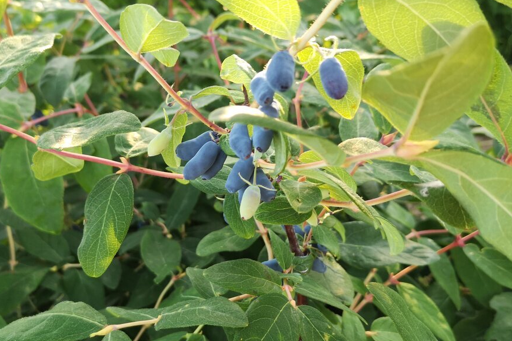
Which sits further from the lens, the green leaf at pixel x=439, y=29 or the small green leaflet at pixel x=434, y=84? The green leaf.
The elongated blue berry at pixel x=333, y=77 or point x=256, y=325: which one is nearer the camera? The elongated blue berry at pixel x=333, y=77.
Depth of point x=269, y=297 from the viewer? 0.341 m.
